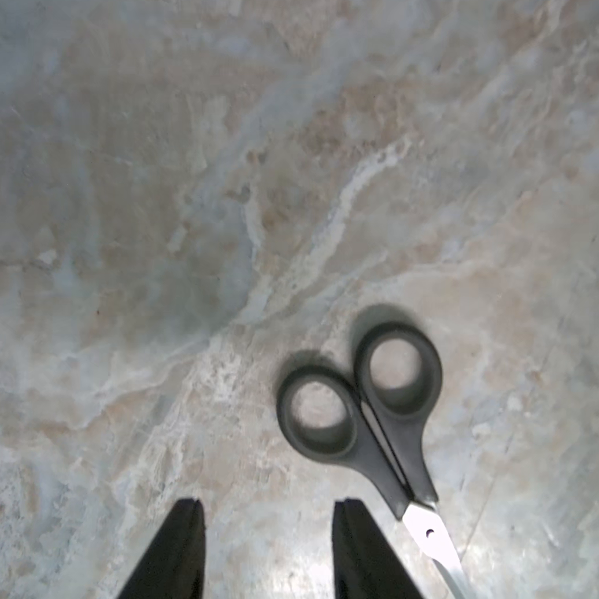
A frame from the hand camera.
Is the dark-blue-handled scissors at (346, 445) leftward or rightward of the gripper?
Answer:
right
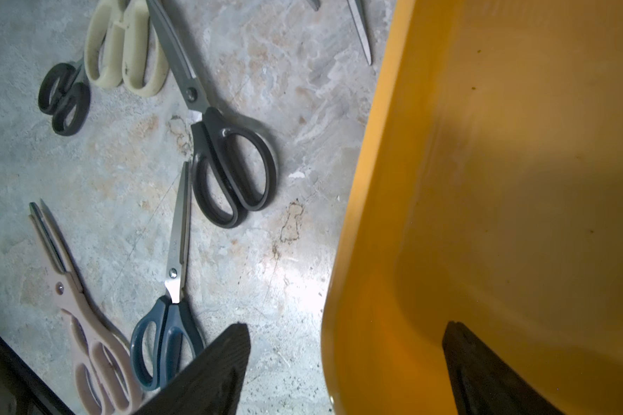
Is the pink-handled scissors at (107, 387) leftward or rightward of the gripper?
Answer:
left
